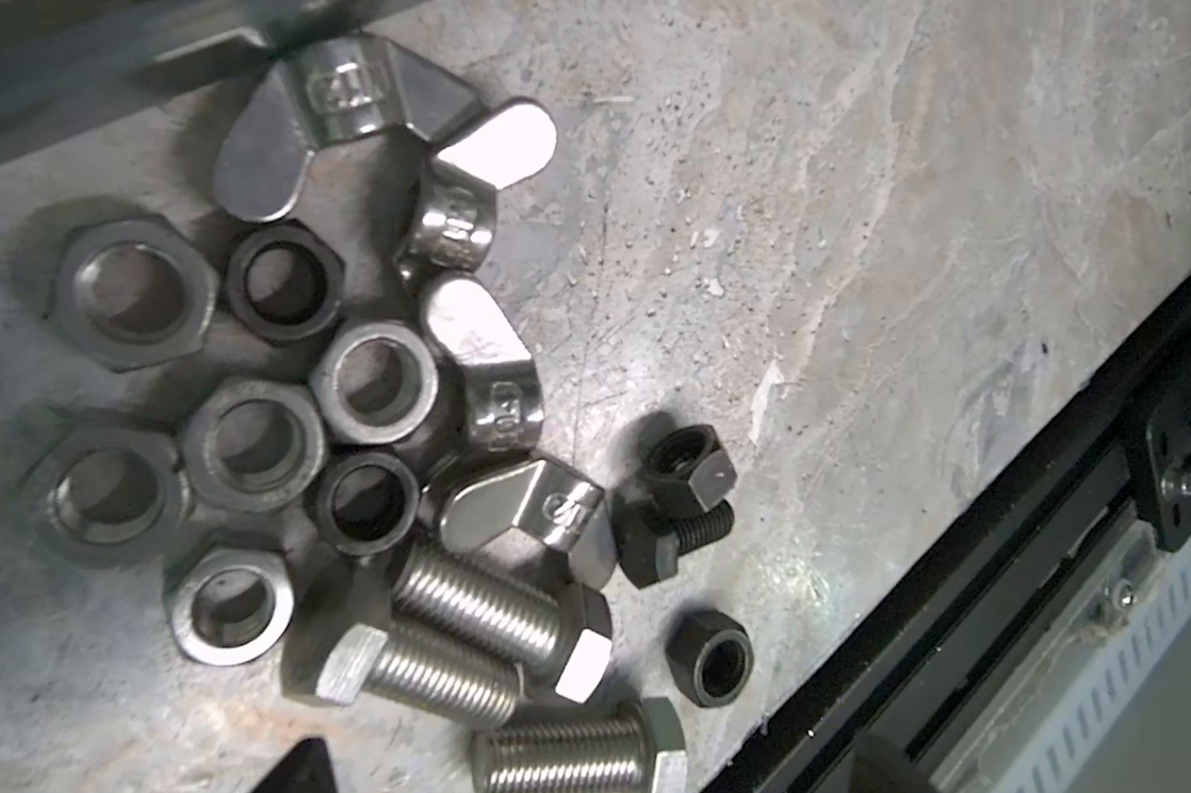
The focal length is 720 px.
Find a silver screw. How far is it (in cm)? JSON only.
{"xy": [618, 755], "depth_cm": 17.3}
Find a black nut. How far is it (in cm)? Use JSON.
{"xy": [710, 653], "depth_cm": 20.1}
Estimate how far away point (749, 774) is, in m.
0.22
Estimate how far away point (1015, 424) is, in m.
0.27
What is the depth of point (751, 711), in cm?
21.6
